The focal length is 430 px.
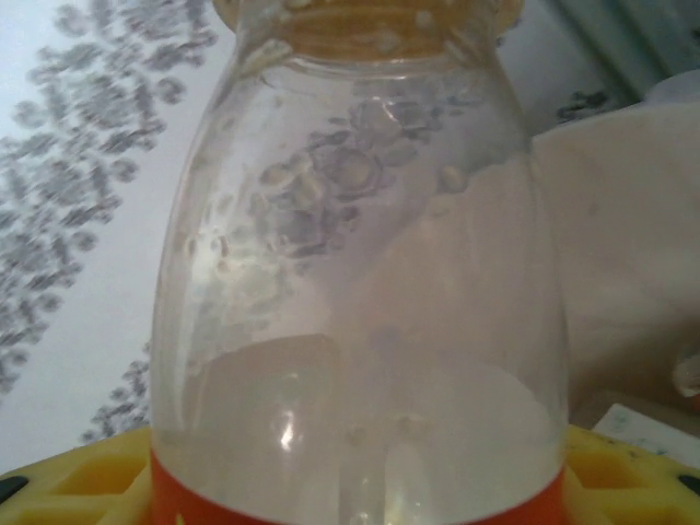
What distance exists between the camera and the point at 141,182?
0.895 ft

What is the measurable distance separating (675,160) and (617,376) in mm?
194

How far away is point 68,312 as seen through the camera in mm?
312

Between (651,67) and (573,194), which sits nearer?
(573,194)

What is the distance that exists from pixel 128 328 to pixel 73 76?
17.8cm

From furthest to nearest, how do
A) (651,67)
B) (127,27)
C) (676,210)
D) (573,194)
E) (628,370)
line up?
(628,370)
(651,67)
(127,27)
(573,194)
(676,210)

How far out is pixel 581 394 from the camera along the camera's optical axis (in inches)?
12.44

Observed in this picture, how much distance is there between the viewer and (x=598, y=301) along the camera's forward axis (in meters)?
0.26

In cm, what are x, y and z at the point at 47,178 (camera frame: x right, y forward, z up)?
(-18.7, 26.3, 5.5)

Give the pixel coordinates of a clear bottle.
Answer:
[361,328]

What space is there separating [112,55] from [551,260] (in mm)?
272

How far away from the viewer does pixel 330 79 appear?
26.4cm

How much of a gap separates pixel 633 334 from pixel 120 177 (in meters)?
0.34

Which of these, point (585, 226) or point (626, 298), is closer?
point (585, 226)

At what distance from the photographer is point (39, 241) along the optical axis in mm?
282

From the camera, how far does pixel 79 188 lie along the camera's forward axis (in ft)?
0.88

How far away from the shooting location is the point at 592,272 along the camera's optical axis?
0.25 metres

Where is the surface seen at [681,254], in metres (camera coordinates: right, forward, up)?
(0.163, 0.209, 0.006)
